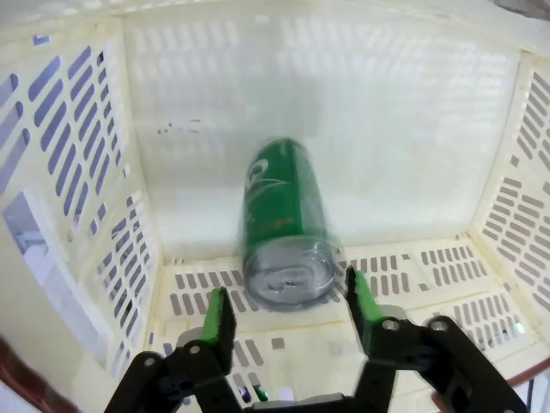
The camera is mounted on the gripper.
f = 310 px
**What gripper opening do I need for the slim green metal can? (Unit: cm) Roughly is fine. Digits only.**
4

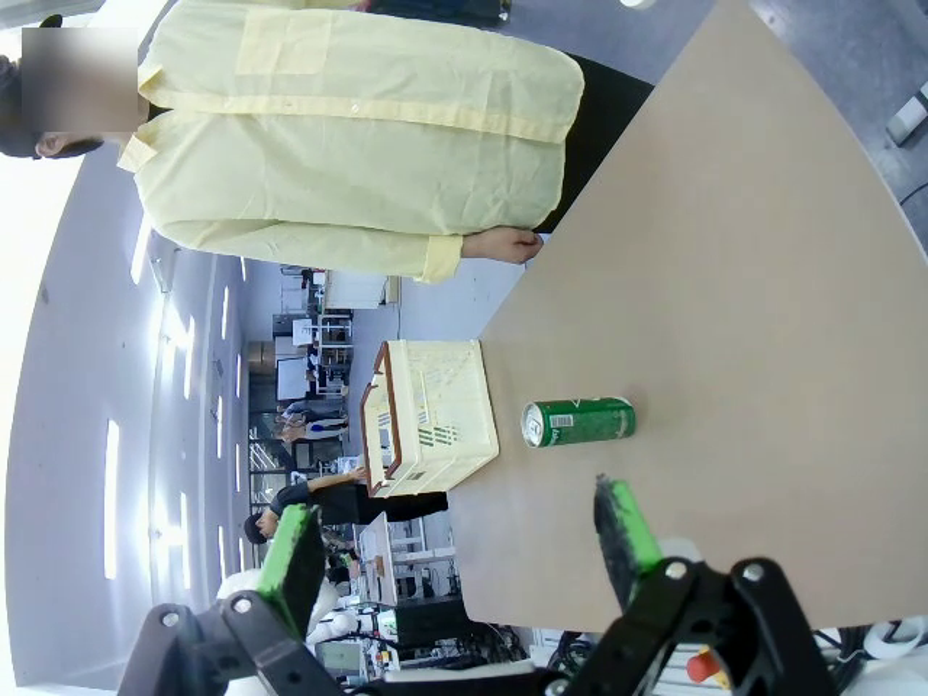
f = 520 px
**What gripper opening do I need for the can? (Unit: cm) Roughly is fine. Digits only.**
5

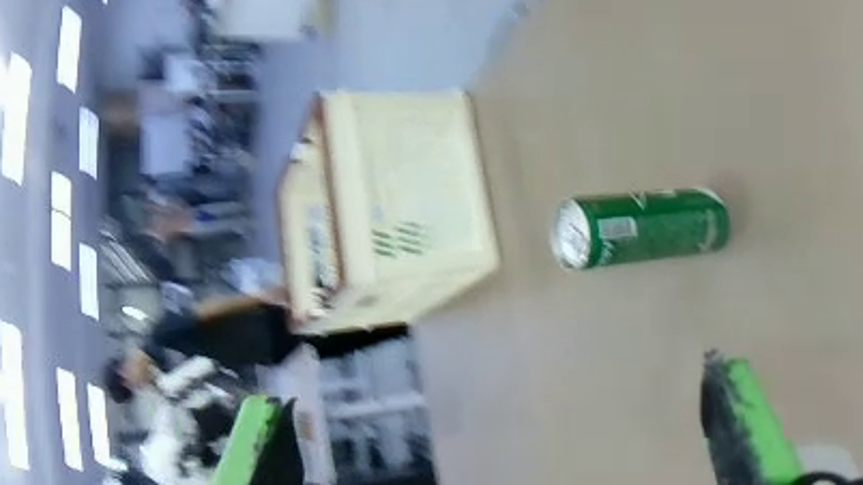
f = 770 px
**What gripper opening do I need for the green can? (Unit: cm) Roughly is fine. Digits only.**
5

